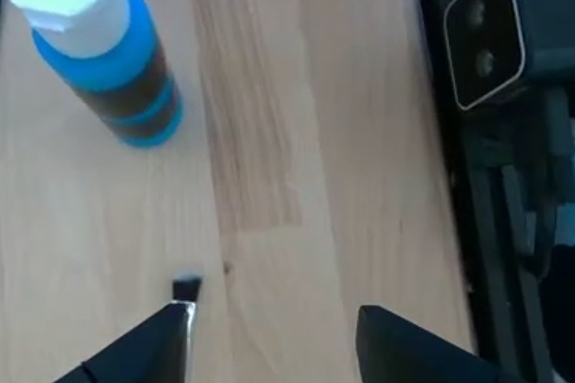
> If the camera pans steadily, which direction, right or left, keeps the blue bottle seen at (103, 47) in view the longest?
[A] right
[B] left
B
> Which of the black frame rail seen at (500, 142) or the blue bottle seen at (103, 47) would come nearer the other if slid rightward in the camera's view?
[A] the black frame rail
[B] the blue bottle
B
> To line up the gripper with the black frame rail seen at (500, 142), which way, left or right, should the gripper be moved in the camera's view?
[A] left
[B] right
B
